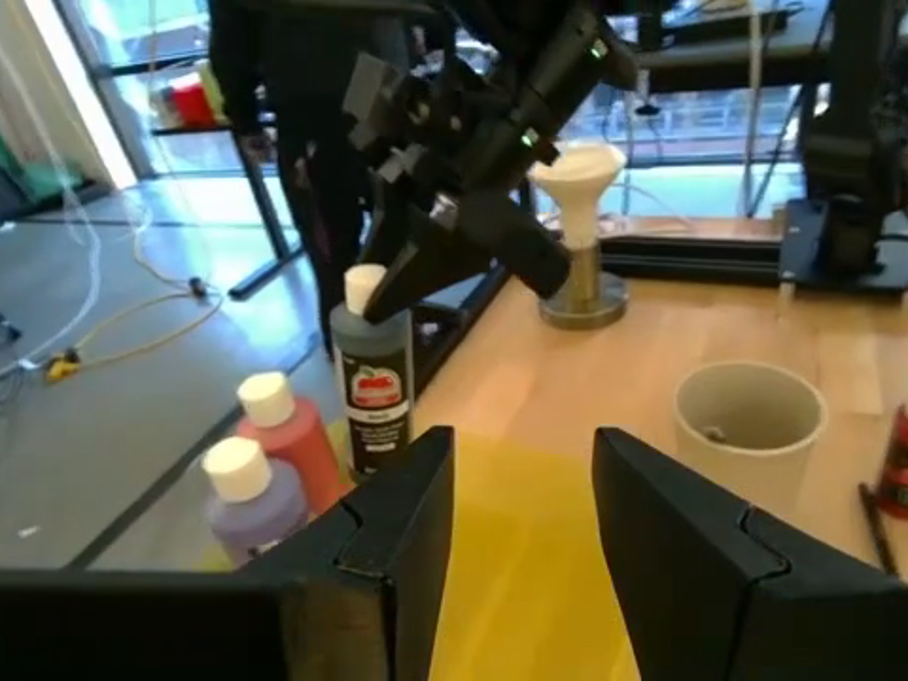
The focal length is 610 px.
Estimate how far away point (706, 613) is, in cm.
6.6
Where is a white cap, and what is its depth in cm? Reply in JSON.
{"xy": [235, 460], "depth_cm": 29.9}
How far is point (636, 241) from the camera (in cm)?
74.5
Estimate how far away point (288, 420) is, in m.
0.36
